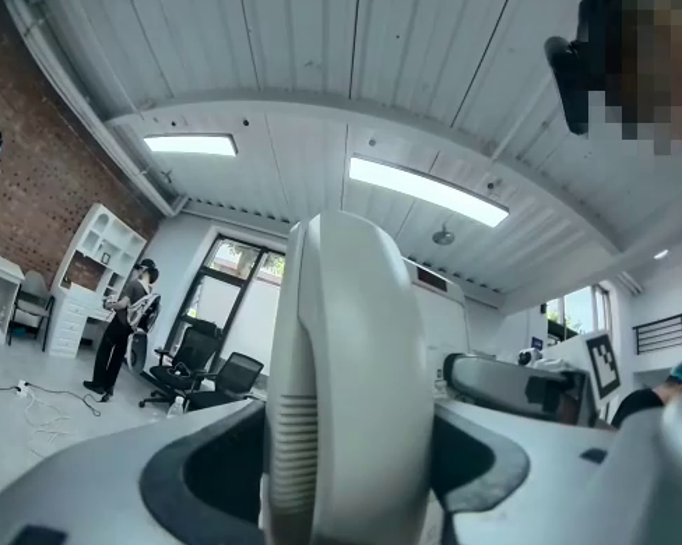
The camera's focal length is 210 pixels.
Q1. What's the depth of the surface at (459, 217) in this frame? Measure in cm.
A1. 193.3 cm

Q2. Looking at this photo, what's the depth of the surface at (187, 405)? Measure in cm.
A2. 164.0 cm

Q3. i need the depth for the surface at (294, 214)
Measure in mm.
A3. 2857 mm

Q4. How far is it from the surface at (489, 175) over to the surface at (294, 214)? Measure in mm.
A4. 2323 mm

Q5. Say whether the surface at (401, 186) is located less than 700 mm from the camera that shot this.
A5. no

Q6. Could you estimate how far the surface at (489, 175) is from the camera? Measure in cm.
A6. 141.7 cm

